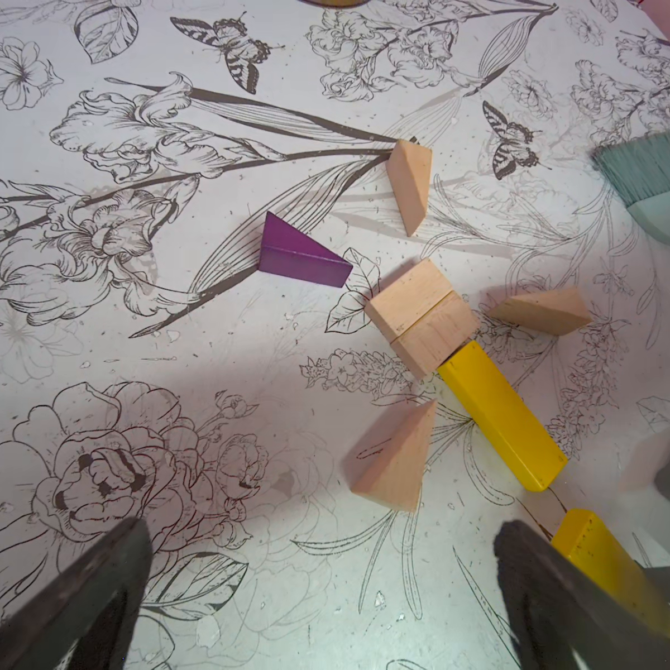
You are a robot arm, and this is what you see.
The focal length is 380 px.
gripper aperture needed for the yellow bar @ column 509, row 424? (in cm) 3.2 cm
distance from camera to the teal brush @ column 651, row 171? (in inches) 14.8 in
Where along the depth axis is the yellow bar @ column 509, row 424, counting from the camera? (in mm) 238 mm
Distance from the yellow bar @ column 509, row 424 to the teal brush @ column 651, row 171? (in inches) 12.8 in
